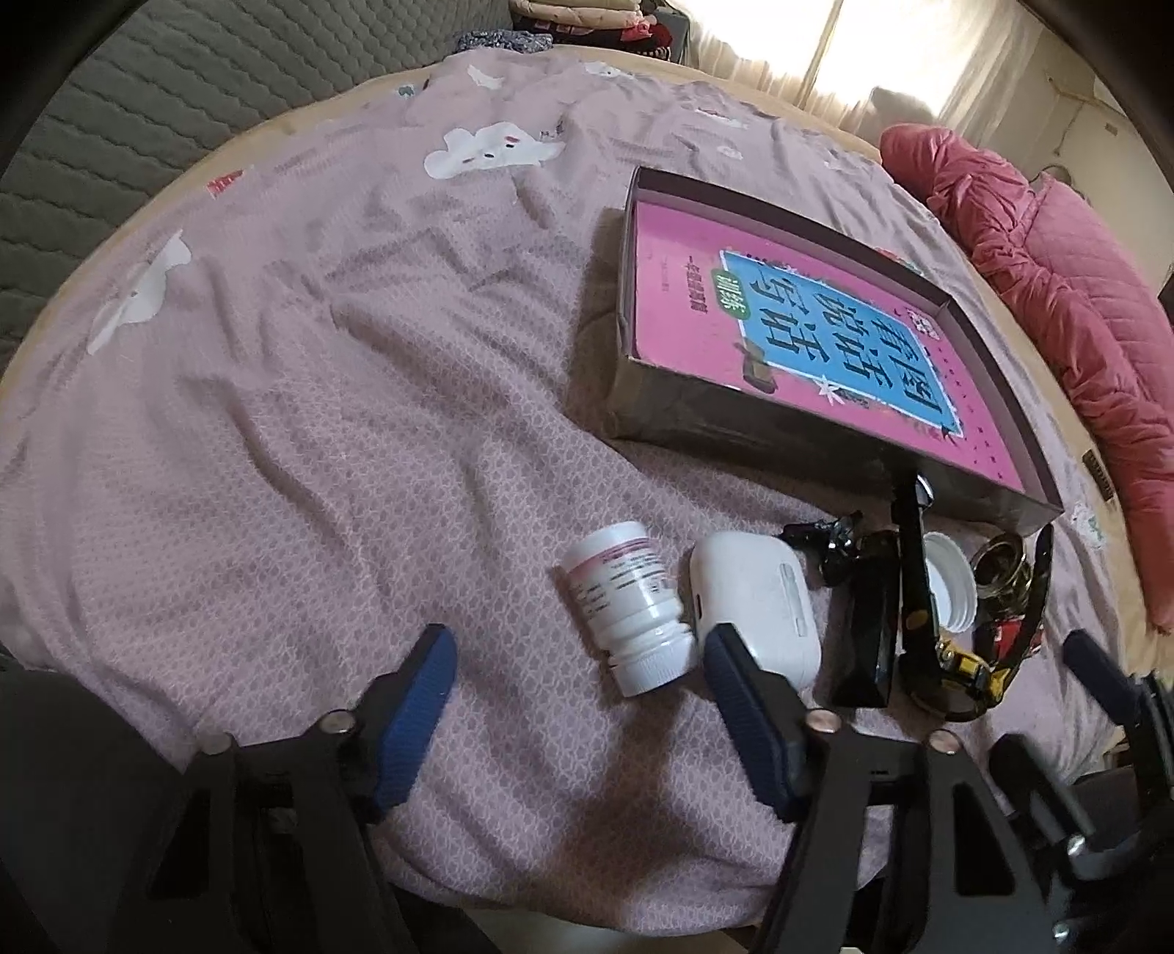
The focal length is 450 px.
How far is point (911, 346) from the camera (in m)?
0.247
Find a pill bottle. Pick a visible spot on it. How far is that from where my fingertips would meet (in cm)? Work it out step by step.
Where the fingertips would meet: pixel (581, 630), depth ≈ 13.1 cm
Pill bottle: pixel (621, 588), depth ≈ 12.3 cm
Ahead = object depth - fingertip depth = 12.3 - 13.1 = -0.8 cm
Right of the fingertips ≈ 1.1 cm
Down from the fingertips ≈ -1.4 cm
Distance = sqrt(ahead^2 + right^2 + down^2) = sqrt((-0.8)^2 + 1.1^2 + (-1.4)^2) = 2.0 cm
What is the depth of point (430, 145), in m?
0.271
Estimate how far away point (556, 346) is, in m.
0.182
